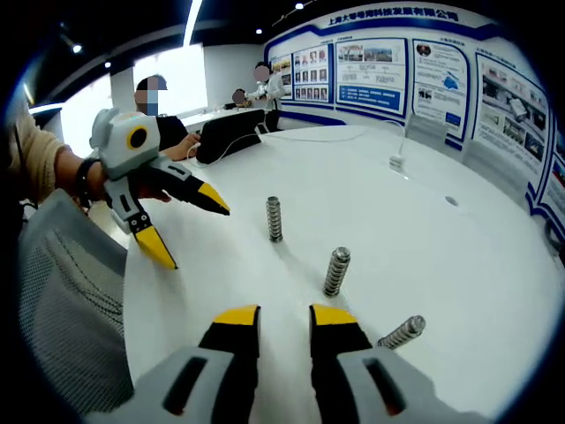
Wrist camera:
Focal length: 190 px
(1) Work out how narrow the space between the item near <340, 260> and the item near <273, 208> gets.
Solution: 8.2 cm.
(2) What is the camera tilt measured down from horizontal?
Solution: 36 degrees.
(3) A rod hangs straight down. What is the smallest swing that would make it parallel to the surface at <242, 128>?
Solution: 25 degrees.
